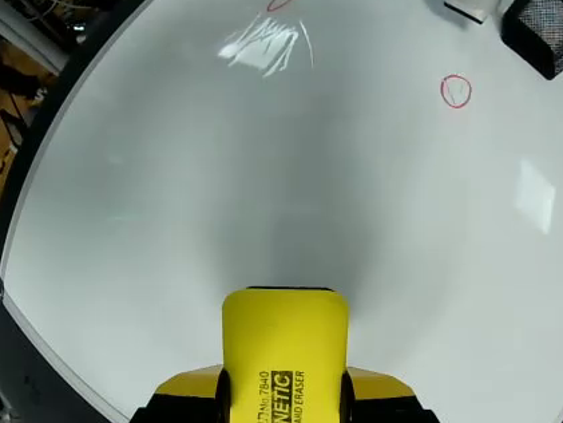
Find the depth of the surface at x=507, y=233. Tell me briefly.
Close to 150 millimetres.
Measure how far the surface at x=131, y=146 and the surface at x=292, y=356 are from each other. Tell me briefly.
About 180 millimetres.
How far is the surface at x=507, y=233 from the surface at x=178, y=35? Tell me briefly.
roughly 303 millimetres
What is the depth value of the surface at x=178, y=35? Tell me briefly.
I'd say 203 millimetres.
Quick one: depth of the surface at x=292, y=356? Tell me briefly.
The depth is 87 millimetres.
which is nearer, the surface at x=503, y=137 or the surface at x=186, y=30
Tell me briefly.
The surface at x=503, y=137 is the nearer one.
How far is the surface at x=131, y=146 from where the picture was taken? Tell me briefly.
Looks like 185 millimetres.
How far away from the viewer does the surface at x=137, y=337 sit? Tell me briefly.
Close to 159 millimetres.
